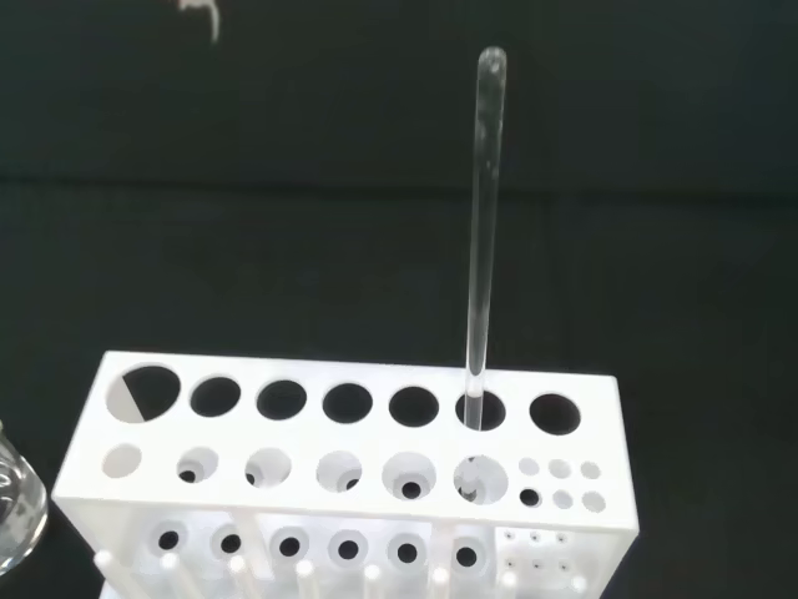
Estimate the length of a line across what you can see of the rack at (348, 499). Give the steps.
Real size: about 22.6 cm
Edge pixels: (59, 474), (630, 474)
Size in pixels = 630 - 59 = 571 px
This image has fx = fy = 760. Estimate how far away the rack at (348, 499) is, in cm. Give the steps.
Depth = focal length * real size / size in pixels = 760 * 22.6 / 571 = 30.1 cm
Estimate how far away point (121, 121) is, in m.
0.586
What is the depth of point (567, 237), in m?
0.508
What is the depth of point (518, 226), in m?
0.515
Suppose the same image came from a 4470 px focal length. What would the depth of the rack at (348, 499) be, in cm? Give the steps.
Depth = focal length * real size / size in pixels = 4470 * 22.6 / 571 = 176.9 cm
